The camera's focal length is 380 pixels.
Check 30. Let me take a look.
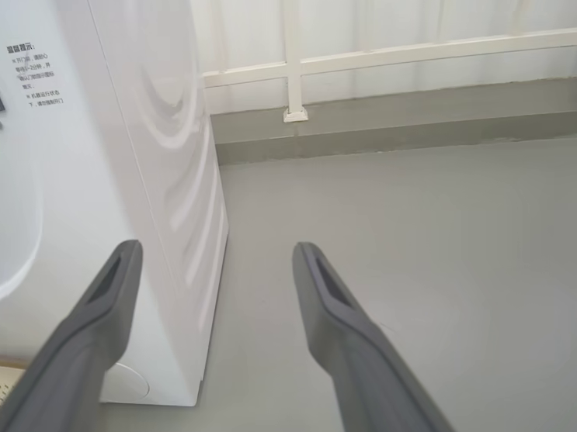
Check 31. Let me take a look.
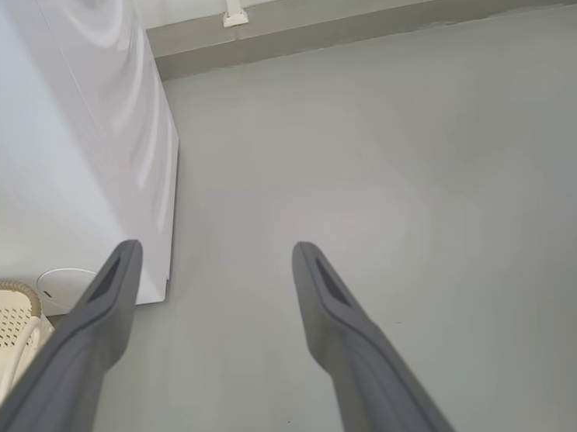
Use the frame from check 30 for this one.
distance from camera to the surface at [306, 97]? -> The surface at [306, 97] lies at roughly 108.6 centimeters from the camera.
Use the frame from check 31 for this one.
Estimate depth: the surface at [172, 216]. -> The surface at [172, 216] lies at roughly 57.3 centimeters from the camera.
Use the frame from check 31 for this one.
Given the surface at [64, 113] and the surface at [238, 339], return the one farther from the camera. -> Depth comparison of the surface at [64, 113] and the surface at [238, 339]: the farther is the surface at [238, 339].
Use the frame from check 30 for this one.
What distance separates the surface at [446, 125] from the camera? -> The camera's distance to the surface at [446, 125] comes out to 96.8 centimeters.
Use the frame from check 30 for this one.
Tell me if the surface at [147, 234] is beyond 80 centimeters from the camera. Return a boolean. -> false
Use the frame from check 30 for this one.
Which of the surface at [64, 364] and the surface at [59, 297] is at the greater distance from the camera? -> Between the surface at [64, 364] and the surface at [59, 297], the object deeper in the scene is the surface at [59, 297].
